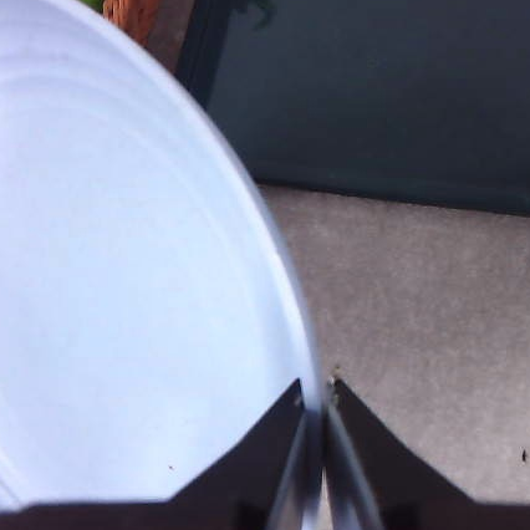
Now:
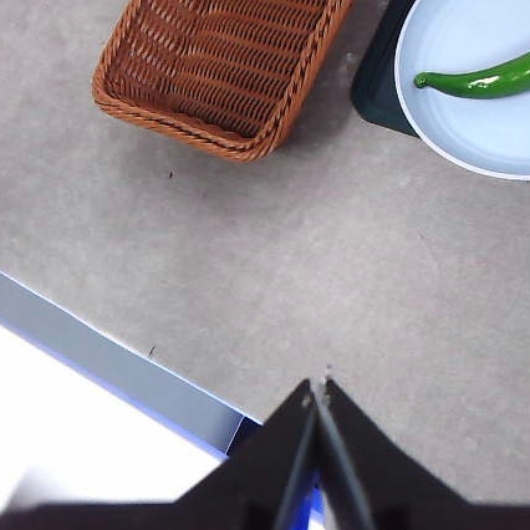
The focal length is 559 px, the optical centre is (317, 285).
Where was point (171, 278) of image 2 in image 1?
out of view
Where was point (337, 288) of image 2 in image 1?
hidden
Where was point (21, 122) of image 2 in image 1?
out of view
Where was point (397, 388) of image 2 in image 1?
hidden
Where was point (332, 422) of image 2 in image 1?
on the gripper
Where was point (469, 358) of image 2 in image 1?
hidden
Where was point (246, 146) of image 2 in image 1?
hidden
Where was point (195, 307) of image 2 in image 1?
hidden
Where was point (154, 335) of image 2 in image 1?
out of view
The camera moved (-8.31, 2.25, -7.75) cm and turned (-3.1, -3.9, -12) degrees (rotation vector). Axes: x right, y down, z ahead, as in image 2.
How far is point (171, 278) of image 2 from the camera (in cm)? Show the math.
Match in image 1: out of view, so can't triangulate
Depth ≈ 48.4 cm
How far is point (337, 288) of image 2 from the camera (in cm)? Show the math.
Match in image 1: hidden, so can't triangulate
Depth ≈ 42.9 cm
